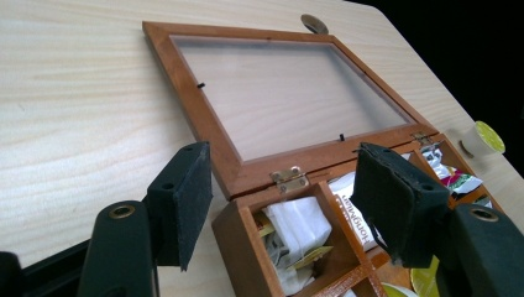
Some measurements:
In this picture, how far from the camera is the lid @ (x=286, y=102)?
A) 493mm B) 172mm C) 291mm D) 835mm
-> C
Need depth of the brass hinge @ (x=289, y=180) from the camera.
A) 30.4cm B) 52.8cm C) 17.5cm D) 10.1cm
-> C
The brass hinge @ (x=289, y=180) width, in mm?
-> 14mm
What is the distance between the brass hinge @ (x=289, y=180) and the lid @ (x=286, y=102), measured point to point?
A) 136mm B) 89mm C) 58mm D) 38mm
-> A
